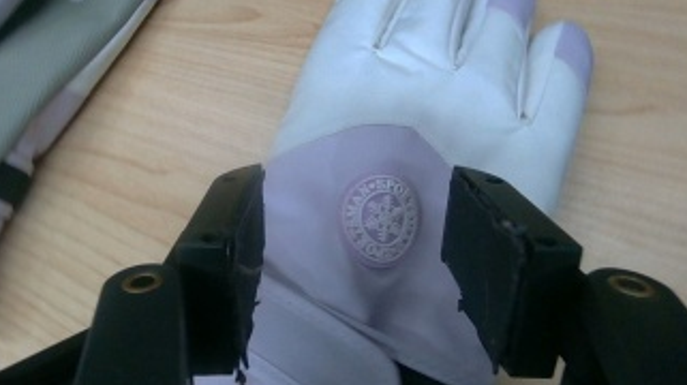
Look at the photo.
In reality, the round snowflake badge is 2.2 cm wide.
